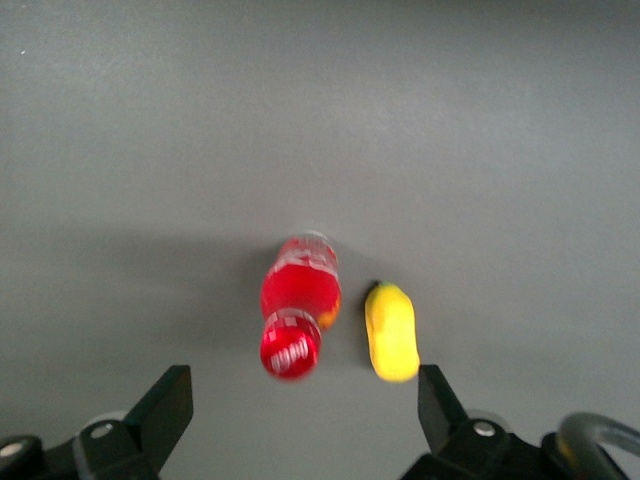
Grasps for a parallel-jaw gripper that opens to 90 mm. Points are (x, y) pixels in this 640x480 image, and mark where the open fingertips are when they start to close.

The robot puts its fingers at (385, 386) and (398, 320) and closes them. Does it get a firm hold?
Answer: No

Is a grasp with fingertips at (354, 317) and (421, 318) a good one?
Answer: Yes

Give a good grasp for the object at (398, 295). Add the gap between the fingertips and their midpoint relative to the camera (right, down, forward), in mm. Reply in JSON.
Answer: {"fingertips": [[356, 330], [421, 324]], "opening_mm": 58, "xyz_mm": [56, 76, 337]}

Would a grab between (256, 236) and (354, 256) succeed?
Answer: No

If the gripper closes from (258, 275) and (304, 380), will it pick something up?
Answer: Yes

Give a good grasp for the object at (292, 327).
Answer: [[247, 306], [343, 320]]

